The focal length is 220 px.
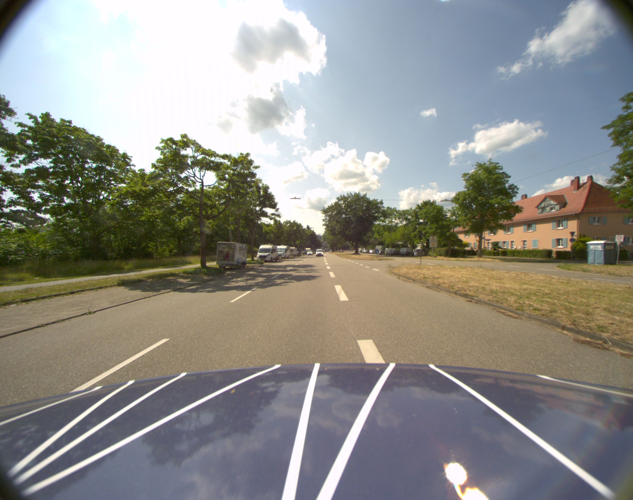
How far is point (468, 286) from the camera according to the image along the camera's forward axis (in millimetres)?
8846

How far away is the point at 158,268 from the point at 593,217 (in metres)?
52.5

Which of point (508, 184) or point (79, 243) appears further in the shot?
point (508, 184)

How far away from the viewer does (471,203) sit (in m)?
31.3

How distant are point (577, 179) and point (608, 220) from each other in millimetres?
7595

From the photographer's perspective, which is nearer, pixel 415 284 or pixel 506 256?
pixel 415 284

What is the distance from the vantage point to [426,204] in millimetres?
54751

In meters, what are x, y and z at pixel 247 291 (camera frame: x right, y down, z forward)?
(-3.10, 1.71, 9.79)

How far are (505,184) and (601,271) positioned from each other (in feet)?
64.8

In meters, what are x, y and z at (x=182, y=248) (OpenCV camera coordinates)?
(-24.25, -0.68, 39.95)

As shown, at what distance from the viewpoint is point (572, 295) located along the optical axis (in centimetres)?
701

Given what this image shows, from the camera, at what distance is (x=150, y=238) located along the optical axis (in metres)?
26.4

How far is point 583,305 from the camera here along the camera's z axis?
5657 millimetres

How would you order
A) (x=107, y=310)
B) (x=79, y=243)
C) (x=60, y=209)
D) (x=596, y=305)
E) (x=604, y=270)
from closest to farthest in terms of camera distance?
(x=596, y=305) → (x=107, y=310) → (x=604, y=270) → (x=60, y=209) → (x=79, y=243)

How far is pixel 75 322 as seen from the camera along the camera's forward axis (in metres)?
5.78

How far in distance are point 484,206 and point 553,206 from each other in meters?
15.3

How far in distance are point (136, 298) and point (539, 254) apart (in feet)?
152

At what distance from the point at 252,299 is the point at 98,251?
2733 centimetres

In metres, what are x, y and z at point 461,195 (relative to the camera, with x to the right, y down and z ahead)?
(20.83, -8.29, 32.18)

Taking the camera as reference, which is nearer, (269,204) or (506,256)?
(269,204)

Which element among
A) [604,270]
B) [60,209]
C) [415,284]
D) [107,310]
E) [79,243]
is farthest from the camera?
[79,243]

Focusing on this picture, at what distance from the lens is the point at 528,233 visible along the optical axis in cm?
3815

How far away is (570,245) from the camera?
31093 millimetres
